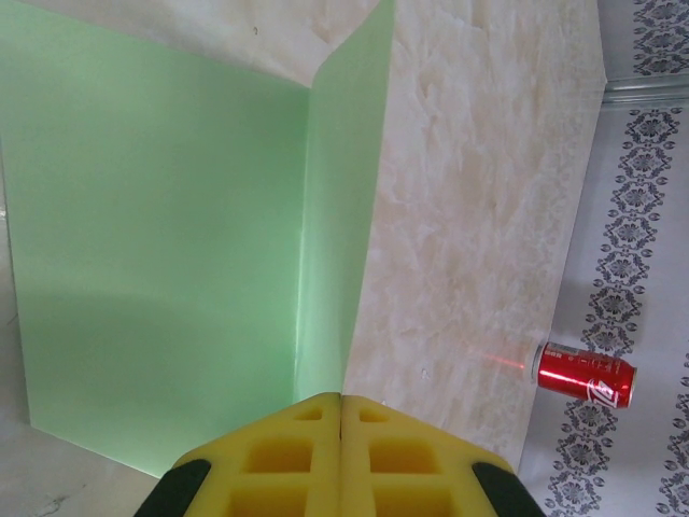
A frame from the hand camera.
Please tell me the depth of the point at 562,319 as seen from the camera. A rough figure will do. -> 703 mm
Does the gap between the lens and the point at 436,438 exceed 200 mm? (Y/N) -> N
How far apart are the point at 197,161 and the point at 645,40 in real space, point to point? A rough figure will do. -> 752 mm
Please give distance of the point at 436,438 from the point at 433,303. A rough figure will do. -> 221 mm
What is the direct line distance between the point at 562,319 and the point at 472,295? A rough figure will do. -> 451 mm
Quick one: depth of the point at 645,40? A rough figure will do. -> 614 mm
Could you check which is nearer to the camera, the point at 197,161 or the point at 472,295? -> The point at 197,161
